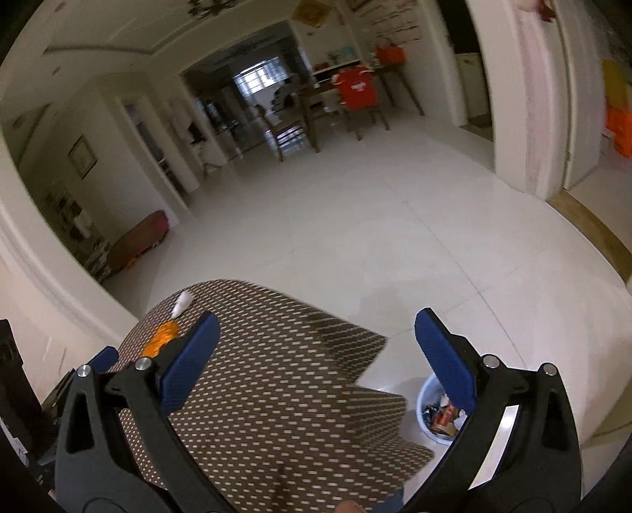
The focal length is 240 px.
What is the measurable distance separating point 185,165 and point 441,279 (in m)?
4.179

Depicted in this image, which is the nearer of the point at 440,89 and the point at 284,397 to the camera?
the point at 284,397

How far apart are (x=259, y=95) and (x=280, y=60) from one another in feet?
2.890

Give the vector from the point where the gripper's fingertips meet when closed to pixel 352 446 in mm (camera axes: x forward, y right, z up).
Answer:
(40, 33, -153)

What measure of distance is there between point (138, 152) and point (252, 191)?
5.910ft

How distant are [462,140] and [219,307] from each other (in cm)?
237.6

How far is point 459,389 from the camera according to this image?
0.064 metres

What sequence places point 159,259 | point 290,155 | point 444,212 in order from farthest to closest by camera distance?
point 290,155 → point 159,259 → point 444,212

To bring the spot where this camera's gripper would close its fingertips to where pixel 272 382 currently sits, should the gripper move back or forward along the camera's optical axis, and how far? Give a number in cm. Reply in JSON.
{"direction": "forward", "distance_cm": 11.6}

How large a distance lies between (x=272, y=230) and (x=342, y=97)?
1648 mm

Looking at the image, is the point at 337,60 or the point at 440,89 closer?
the point at 440,89

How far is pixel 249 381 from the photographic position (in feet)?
0.835

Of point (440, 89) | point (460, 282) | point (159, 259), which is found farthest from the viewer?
point (159, 259)

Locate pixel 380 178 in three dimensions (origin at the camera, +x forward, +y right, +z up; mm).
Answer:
(1826, 496, 515)

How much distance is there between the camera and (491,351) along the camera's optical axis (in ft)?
2.271

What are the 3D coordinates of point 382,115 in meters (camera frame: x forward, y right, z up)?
(2.488, 0.762, 1.498)

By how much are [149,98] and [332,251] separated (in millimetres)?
4105

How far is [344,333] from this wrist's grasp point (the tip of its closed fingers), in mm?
223

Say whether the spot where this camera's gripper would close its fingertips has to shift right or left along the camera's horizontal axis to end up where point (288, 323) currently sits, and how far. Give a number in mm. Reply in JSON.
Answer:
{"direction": "left", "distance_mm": 37}

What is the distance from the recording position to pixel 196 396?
25.7 centimetres

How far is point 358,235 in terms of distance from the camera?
1.455m

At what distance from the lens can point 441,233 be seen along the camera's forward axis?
120.8 cm

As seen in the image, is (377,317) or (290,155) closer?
(377,317)

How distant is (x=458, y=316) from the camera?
861 mm

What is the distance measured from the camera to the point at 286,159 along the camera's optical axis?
116.01 inches

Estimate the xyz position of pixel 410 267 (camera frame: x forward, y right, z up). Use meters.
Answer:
(1.139, 0.461, -0.114)

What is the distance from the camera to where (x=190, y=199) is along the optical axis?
3561 millimetres
